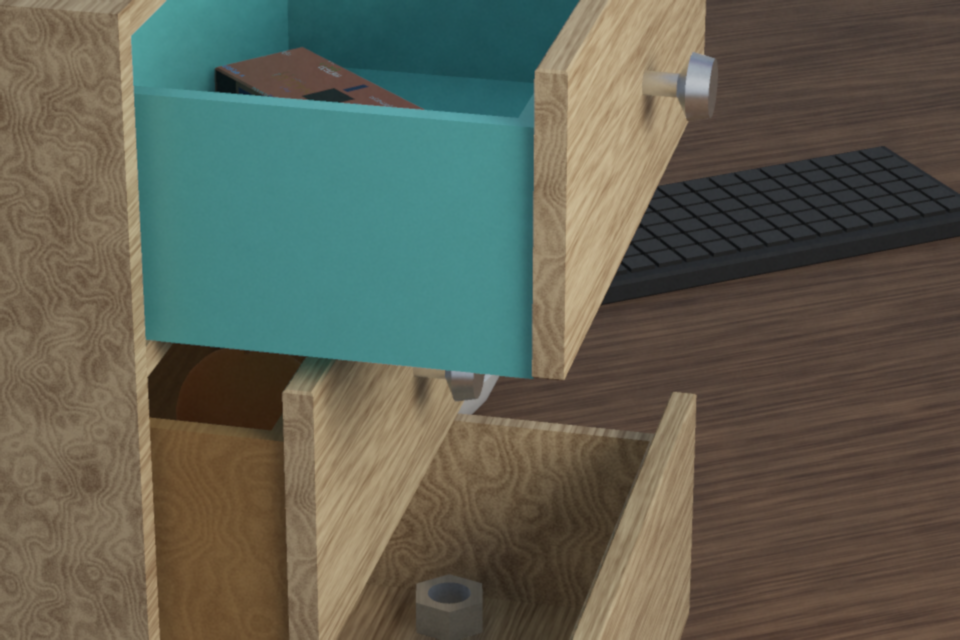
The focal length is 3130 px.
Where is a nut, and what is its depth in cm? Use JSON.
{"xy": [449, 608], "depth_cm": 150.5}
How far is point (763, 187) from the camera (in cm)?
203.1
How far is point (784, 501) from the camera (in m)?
1.674
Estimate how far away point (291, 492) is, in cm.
119.6
